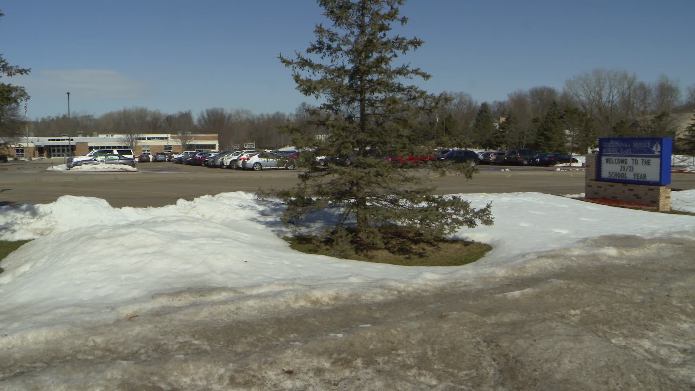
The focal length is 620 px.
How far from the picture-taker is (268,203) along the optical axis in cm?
1516

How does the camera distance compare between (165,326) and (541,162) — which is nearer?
(165,326)

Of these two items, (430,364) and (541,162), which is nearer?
(430,364)

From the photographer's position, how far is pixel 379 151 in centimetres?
1038

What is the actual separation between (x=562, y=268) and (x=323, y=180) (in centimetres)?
750

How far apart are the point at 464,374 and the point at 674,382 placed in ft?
5.20

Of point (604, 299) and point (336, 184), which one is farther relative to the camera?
point (336, 184)

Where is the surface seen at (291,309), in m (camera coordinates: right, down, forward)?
(-0.60, 1.21, 6.53)

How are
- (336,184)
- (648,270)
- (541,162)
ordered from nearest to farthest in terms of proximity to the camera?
(648,270)
(336,184)
(541,162)

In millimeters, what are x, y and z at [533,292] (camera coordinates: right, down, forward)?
(2156, 1130, 7168)

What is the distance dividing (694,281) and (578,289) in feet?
5.33

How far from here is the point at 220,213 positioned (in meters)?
13.5

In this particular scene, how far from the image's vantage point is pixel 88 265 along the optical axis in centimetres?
795

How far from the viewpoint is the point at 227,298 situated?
268 inches

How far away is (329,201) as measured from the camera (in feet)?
34.3

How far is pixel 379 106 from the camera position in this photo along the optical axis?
34.4 feet

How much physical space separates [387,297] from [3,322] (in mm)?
3921

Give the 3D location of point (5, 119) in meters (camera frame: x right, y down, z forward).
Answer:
(-24.95, -5.54, 45.06)

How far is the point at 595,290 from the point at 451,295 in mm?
1748

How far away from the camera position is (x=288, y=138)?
1046 cm

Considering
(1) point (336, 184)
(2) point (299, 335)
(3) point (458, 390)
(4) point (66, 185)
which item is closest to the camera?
(3) point (458, 390)

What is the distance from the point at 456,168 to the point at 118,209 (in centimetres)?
749

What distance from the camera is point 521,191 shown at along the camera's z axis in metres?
23.5
